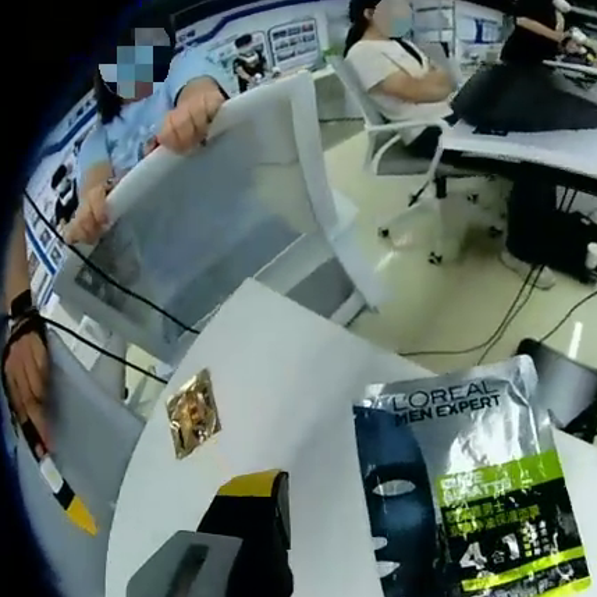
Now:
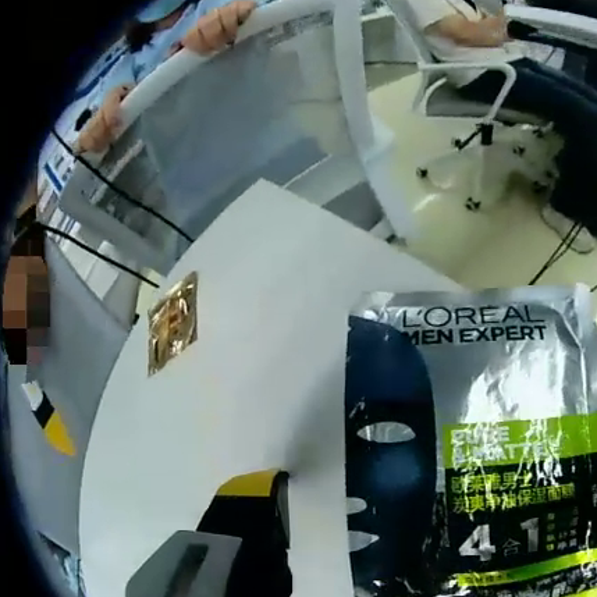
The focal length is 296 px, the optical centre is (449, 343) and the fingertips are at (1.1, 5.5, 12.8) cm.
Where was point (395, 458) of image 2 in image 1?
[403, 504]
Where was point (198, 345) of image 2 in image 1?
[221, 434]
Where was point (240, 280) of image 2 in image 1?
[249, 376]
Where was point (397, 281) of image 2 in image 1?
[383, 373]
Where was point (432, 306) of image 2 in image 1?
[413, 392]
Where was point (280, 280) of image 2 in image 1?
[287, 377]
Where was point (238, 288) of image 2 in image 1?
[250, 384]
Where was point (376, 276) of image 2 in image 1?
[363, 365]
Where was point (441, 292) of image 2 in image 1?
[418, 379]
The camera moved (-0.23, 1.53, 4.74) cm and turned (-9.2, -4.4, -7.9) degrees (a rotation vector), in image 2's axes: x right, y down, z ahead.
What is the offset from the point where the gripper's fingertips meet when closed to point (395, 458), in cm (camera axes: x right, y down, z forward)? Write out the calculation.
In image 1: (403, 504)
Lens distortion: too large to triangulate
Estimated depth ≈ 11.1 cm
Right of the camera ≈ -2.2 cm
Down from the camera ≈ 4.6 cm
From the fingertips = (right, down, depth) − fingertips = (-2.2, 4.6, 11.1) − (1.1, 5.5, 12.8) = (-3.3, -0.9, -1.7) cm
Would the fingertips close on that exact spot? maybe
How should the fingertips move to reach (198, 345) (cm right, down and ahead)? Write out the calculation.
In image 1: (221, 434)
Lens distortion: too large to triangulate
Estimated depth ≈ 13.3 cm
Right of the camera ≈ -15.5 cm
Down from the camera ≈ 0.1 cm
From the fingertips = (right, down, depth) − fingertips = (-15.5, 0.1, 13.3) − (1.1, 5.5, 12.8) = (-16.6, -5.4, 0.5) cm
Would the fingertips close on that exact spot? no
